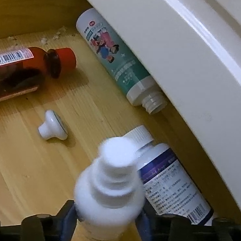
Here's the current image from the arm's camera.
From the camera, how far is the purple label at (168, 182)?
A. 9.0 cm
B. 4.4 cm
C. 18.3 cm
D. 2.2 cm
C
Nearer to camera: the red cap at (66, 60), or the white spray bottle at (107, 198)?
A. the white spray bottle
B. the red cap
A
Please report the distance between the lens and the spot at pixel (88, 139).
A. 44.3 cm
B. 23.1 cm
B
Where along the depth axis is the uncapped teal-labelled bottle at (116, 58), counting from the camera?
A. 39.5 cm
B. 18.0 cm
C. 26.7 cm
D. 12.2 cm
C
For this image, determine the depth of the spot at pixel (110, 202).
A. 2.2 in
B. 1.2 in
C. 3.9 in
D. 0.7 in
C
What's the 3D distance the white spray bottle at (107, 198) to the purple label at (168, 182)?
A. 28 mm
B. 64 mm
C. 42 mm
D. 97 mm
D
